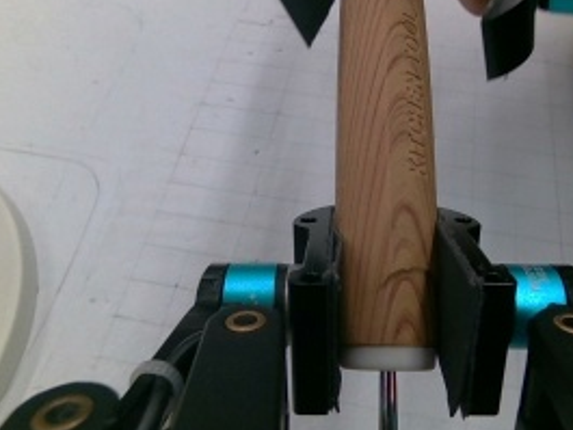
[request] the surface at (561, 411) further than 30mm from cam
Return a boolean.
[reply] true
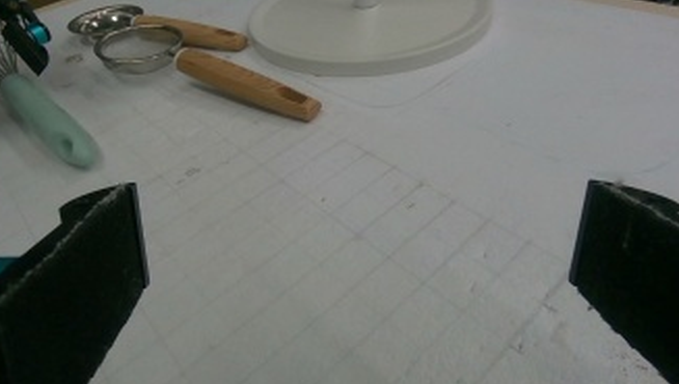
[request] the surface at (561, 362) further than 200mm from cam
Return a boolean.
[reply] false
